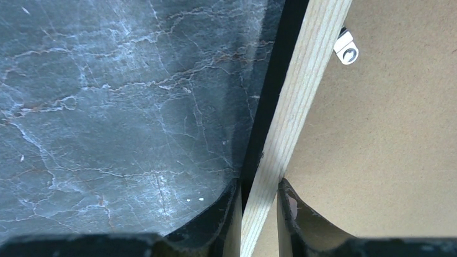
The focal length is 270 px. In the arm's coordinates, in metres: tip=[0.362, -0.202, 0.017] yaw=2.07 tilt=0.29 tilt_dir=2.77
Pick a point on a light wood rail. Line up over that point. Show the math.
Light wood rail: at (300, 99)
Spot straight below the gripper: (260, 183)
Offset right in the image ≈ 0.015 m
Offset up in the image ≈ 0.056 m
Image right, in the arm's axes = (cos(yaw), sin(yaw)) = (cos(2.07), sin(2.07)) = (-0.479, 0.878)
Image up, in the arm's axes = (-sin(yaw), cos(yaw)) = (-0.878, -0.479)
Move = offset right * image right + offset up * image up = 0.015 * (-0.479, 0.878) + 0.056 * (-0.878, -0.479) = (-0.056, -0.014) m
Goal = tip + move = (0.362, -0.202) + (-0.056, -0.014) = (0.306, -0.216) m
Length of the move = sqrt((-0.056)^2 + (-0.014)^2) = 0.058 m
Lined up to begin with (within 0.02 m)? 0.058 >= 0.02, so no
